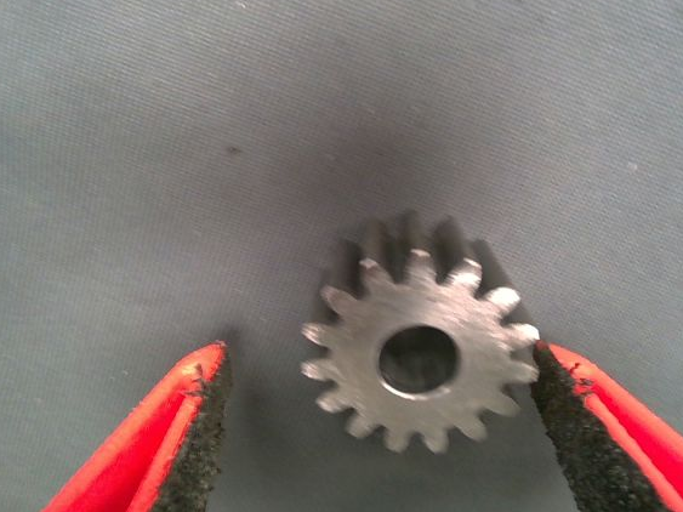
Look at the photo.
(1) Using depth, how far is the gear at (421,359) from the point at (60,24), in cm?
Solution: 9.6 centimeters.
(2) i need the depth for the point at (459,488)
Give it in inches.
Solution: 4.9 inches.
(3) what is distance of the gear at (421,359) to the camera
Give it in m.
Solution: 0.093 meters.
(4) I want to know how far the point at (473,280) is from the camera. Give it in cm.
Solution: 7.9 centimeters.
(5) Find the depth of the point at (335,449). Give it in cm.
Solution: 12.2 centimeters.
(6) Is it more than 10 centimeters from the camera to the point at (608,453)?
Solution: No.
